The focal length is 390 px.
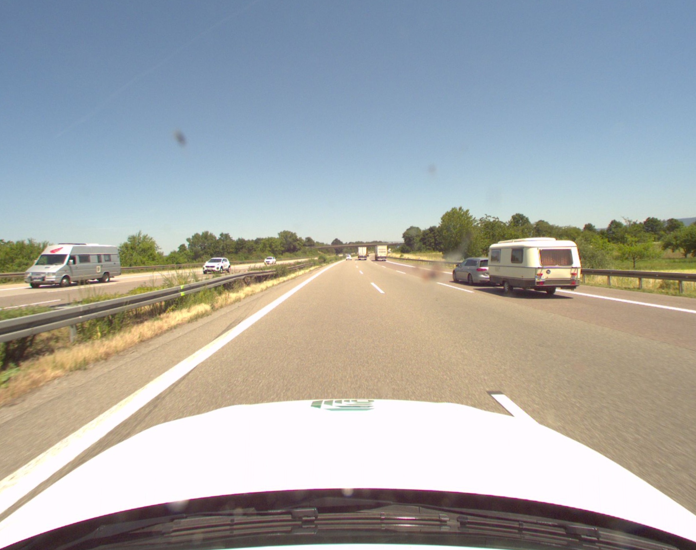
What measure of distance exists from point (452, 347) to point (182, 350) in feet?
14.5

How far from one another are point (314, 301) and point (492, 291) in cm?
790

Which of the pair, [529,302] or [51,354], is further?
[529,302]

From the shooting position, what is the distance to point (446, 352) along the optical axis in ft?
20.4

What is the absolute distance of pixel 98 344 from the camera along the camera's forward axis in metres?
6.69

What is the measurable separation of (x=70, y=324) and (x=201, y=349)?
234cm

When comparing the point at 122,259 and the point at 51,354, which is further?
the point at 122,259

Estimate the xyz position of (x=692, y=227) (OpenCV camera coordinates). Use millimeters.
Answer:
(46075, -6407, 53029)

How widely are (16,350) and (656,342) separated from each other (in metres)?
10.8

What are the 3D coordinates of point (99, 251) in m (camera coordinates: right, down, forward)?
(-17.05, -1.64, 26.12)

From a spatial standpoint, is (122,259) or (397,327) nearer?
(397,327)

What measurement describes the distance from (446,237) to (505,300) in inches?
1847

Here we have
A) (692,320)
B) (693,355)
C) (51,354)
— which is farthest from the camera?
(692,320)

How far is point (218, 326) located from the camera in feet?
28.2

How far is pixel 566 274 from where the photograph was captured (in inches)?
495

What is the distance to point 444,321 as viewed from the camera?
9.10 meters

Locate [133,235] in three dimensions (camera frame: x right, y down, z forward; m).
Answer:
(-29.73, -5.41, 52.72)

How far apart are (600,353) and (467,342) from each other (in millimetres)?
1952

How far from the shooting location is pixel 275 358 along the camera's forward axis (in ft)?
19.3

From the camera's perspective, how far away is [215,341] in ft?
23.3

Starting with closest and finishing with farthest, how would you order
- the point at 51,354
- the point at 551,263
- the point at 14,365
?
1. the point at 14,365
2. the point at 51,354
3. the point at 551,263

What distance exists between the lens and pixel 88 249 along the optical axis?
24780 mm

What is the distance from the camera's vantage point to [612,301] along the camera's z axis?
12.9 metres
